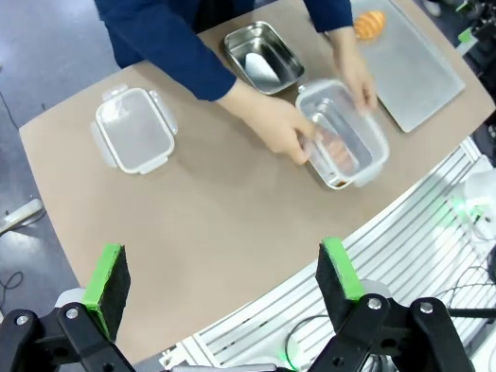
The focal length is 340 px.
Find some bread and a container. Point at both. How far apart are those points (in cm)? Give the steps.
Bread: pixel (369, 24), depth: about 81.7 cm
Container: pixel (257, 54), depth: about 81.6 cm
Difference across the image: about 32.3 cm
Depth difference = 81.7 - 81.6 = 0.1 cm
Straight-line distance = sqrt(difference across the image^2 + depth difference^2) = sqrt(32.3^2 + 0.1^2) = 32.3 cm
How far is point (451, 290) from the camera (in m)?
0.764
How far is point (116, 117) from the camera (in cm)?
74.4
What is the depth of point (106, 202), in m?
0.687
